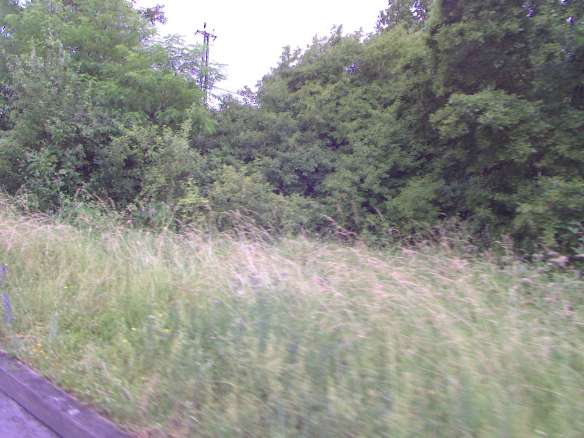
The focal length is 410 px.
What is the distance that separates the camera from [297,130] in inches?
469

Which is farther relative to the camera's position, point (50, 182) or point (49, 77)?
point (49, 77)

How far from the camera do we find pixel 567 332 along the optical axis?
4217 mm

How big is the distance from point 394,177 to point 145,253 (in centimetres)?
756

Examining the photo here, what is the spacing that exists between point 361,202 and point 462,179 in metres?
2.72

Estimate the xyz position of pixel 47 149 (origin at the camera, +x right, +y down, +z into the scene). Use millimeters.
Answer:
(-5108, -1397, 8636)

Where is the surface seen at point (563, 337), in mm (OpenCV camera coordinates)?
(2689, 1131, 4135)

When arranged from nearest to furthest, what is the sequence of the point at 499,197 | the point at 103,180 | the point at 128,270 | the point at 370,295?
the point at 370,295 → the point at 128,270 → the point at 499,197 → the point at 103,180

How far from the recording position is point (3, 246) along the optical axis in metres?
5.53

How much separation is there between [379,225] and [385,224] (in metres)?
0.54

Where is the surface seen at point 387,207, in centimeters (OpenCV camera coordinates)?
(231, -26, 1003)

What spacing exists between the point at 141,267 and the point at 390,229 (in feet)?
20.1

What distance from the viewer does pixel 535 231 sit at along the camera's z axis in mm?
6902

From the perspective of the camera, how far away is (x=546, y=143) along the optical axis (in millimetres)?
7688

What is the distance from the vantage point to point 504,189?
30.7 ft

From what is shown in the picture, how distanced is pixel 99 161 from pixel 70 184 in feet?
2.74

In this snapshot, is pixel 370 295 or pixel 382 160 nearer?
pixel 370 295

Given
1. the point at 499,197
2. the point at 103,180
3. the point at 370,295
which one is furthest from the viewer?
the point at 103,180

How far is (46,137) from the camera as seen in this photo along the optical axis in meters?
9.02

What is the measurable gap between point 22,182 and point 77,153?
1.26 meters

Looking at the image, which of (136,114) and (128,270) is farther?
(136,114)

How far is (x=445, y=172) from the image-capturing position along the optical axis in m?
10.2

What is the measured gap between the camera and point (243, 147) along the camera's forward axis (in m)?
11.5
